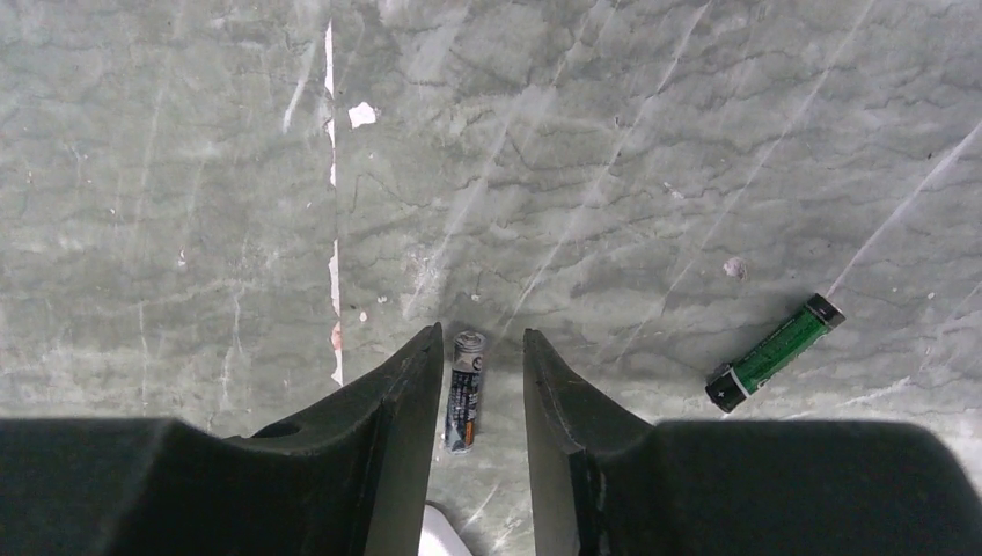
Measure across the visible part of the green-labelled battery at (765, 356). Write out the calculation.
Physical span: about 4.2 cm
Endpoints: (712, 399), (831, 304)
Span in the image = sqrt((831 - 712)^2 + (399 - 304)^2) = 152 px
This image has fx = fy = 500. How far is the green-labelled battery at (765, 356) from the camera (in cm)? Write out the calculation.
Distance from the camera = focal length * physical span / span in the image = 500 * 4.2 / 152 = 13.8 cm
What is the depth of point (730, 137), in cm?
13.0
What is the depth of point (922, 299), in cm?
14.2
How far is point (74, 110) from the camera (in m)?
0.140
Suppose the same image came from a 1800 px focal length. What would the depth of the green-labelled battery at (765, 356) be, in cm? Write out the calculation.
Distance from the camera = focal length * physical span / span in the image = 1800 * 4.2 / 152 = 49.7 cm
